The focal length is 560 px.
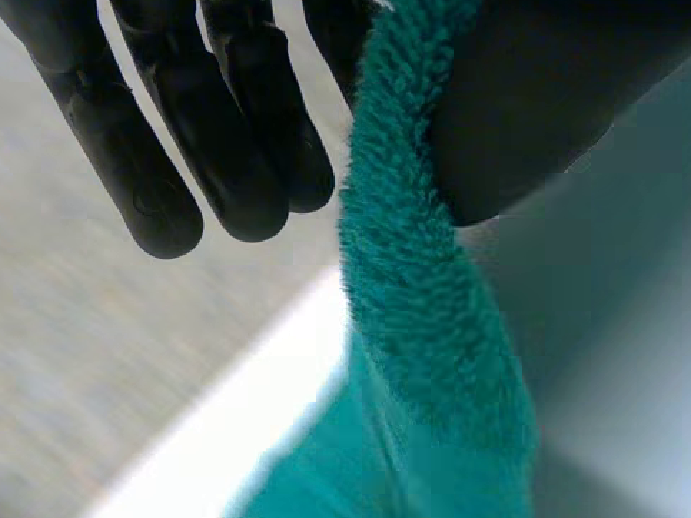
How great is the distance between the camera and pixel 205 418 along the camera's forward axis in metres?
0.59

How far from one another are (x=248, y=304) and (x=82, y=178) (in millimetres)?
233

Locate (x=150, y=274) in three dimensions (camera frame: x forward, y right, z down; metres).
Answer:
(0.627, -0.221, 0.017)

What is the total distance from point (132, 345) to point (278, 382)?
0.21 metres

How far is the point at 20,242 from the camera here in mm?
580

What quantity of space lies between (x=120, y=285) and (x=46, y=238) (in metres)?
0.09

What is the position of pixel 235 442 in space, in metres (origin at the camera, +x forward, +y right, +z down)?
(0.484, -0.096, 0.159)

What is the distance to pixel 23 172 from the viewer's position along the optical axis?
1.884 ft

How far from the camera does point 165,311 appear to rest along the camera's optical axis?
0.64 meters

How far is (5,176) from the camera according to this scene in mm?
569

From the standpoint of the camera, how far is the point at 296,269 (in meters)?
0.68

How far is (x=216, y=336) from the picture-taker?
65.8 cm

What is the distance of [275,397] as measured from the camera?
0.50 m

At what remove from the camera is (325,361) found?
1.574 ft

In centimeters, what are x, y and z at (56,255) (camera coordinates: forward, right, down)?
(59.3, -31.4, -0.4)

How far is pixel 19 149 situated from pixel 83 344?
0.22 meters

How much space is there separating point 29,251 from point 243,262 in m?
0.23

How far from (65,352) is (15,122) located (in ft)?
0.83
